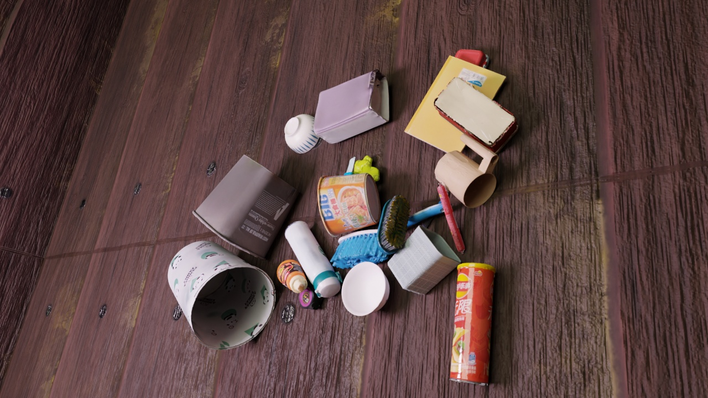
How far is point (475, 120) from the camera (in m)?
1.03
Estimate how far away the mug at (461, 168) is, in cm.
104.7
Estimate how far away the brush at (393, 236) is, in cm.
114.1
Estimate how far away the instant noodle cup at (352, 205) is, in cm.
119.2
